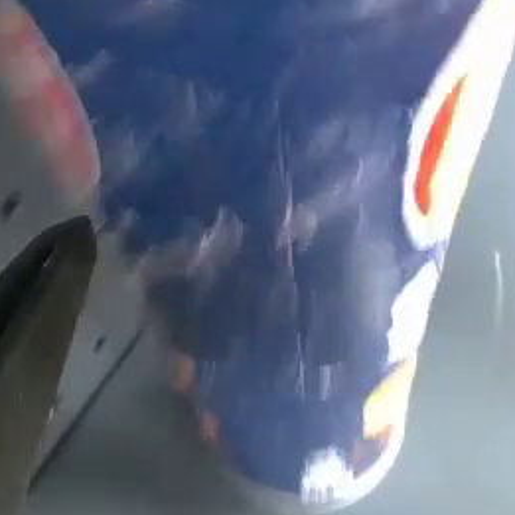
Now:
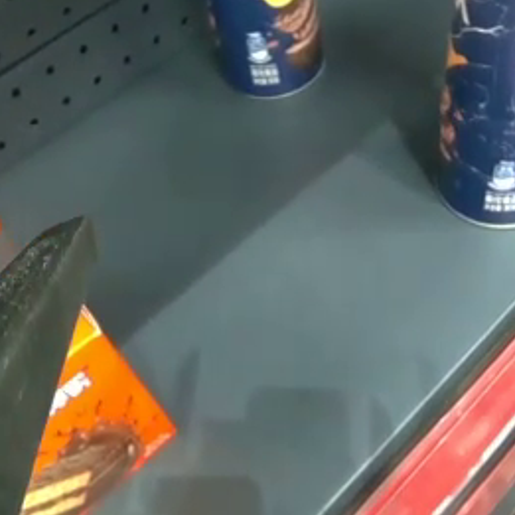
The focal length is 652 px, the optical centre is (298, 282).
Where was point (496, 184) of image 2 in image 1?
out of view
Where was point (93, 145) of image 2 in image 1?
out of view
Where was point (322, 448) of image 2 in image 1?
out of view
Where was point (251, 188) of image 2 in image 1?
out of view
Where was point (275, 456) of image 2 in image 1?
out of view
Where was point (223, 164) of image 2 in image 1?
out of view
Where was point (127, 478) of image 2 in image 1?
out of view
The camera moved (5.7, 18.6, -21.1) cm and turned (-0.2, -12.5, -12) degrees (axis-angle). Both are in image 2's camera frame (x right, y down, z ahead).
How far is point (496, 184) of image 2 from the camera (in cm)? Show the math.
In image 1: out of view, so can't triangulate
Estimated depth ≈ 31.0 cm
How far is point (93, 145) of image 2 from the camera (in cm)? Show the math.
In image 1: out of view, so can't triangulate
Estimated depth ≈ 40.7 cm
